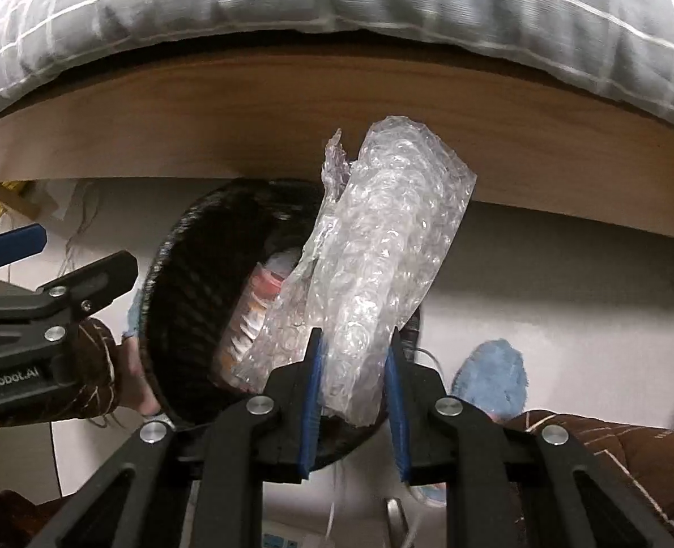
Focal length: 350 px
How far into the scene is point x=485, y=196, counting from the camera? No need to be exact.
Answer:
Approx. 12 inches
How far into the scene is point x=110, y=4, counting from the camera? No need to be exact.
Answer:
Approx. 5 inches
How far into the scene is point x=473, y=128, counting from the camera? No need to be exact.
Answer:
Approx. 8 inches
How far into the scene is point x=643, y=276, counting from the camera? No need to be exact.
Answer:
Approx. 19 inches
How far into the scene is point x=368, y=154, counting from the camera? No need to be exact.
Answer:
Approx. 6 inches
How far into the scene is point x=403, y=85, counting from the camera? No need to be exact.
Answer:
Approx. 7 inches
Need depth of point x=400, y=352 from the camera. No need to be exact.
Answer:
Approx. 4 inches
